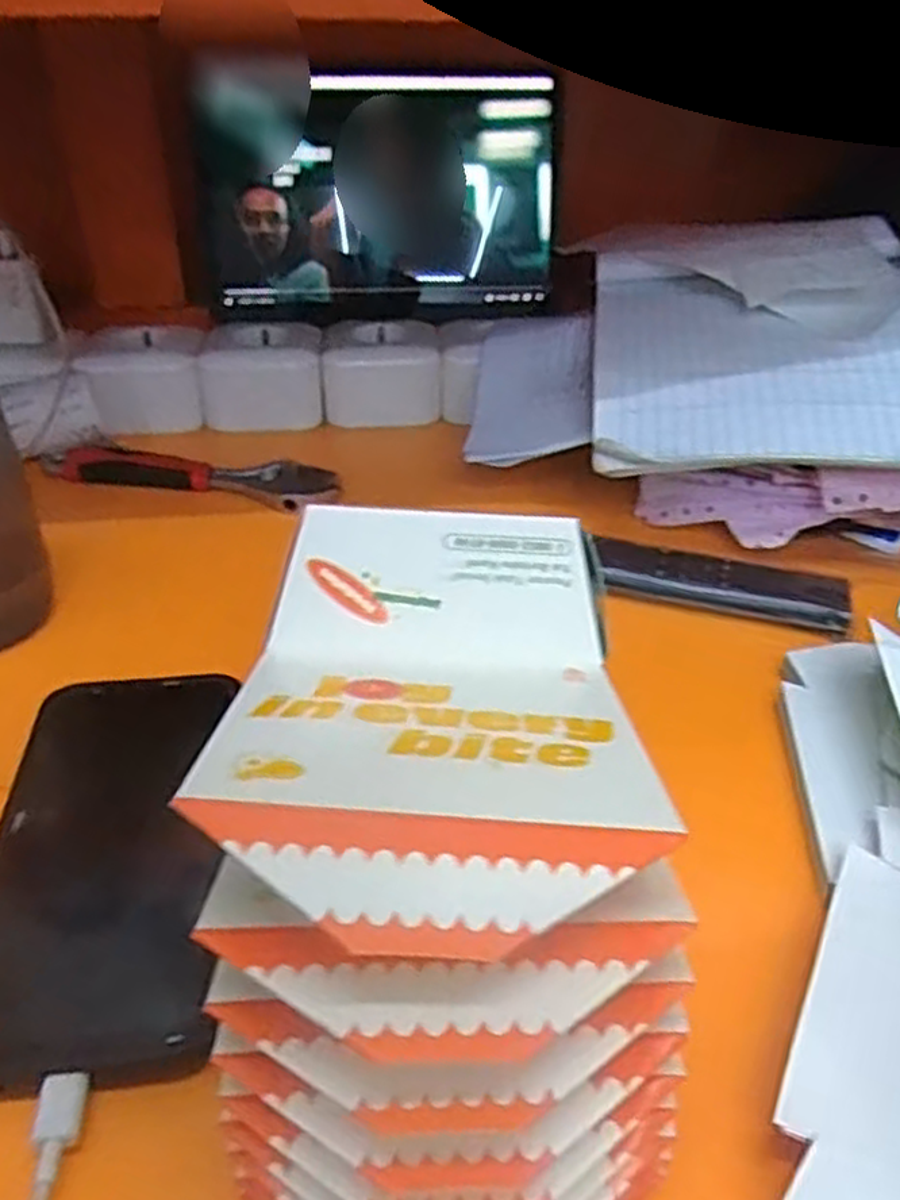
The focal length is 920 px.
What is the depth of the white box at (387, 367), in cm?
65.3
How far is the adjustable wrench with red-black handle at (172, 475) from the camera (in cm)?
56.5
